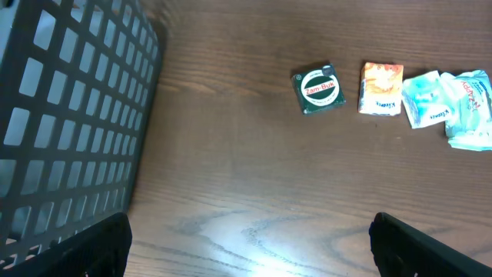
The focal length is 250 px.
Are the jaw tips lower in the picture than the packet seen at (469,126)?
Yes.
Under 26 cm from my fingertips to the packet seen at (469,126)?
No.
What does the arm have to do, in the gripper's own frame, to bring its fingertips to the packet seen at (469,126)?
Right by 30.6 cm, down by 6.2 cm, forward by 24.4 cm.
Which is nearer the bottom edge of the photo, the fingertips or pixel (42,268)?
Pixel (42,268).
